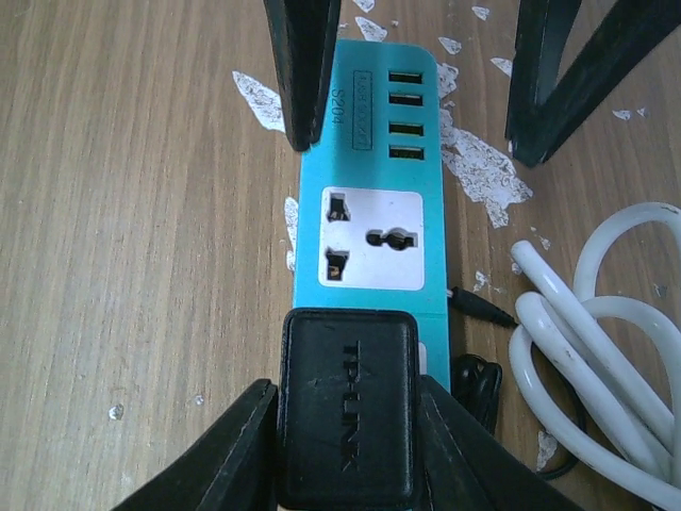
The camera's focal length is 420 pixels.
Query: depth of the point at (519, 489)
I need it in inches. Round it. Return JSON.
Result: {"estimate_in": 2}
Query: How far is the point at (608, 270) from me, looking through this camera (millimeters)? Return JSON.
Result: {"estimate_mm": 173}
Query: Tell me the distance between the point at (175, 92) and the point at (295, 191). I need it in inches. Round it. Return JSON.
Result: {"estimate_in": 3}
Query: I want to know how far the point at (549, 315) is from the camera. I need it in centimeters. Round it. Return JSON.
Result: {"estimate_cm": 13}
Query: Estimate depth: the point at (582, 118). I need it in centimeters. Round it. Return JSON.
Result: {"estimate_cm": 11}
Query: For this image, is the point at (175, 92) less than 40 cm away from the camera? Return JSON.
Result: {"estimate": true}
